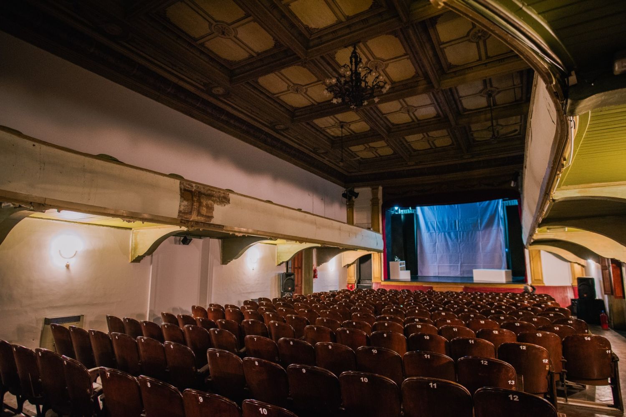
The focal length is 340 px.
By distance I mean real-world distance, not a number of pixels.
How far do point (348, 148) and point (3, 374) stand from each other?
1075 cm

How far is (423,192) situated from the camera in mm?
14008

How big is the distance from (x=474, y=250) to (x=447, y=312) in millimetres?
10553

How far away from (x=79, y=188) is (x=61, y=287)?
2291 mm

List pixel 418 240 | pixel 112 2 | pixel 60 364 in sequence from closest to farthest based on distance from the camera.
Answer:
1. pixel 60 364
2. pixel 112 2
3. pixel 418 240

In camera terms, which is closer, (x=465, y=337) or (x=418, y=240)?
(x=465, y=337)

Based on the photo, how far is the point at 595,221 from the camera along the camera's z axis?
19.5ft

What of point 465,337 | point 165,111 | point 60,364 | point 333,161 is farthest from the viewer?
point 333,161

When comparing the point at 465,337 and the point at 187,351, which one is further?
the point at 465,337

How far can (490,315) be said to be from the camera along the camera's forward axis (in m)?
5.43

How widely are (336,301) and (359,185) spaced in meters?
8.13

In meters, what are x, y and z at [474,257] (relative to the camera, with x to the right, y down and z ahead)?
(7.12, 2.14, 14.84)

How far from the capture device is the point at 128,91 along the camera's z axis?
692 cm

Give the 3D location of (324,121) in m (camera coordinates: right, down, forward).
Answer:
(0.33, -2.61, 10.12)

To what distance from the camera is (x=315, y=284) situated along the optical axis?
12.6m

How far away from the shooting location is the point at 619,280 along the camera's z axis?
8258 millimetres

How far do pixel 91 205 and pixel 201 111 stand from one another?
4791mm

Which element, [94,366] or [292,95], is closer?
[94,366]

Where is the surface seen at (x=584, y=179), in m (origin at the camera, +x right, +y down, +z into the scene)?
(2.96, -0.32, 3.68)

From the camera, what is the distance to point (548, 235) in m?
8.67

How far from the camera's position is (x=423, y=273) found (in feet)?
51.5

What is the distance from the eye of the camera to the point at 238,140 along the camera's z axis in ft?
31.8

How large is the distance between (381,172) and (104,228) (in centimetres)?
1085
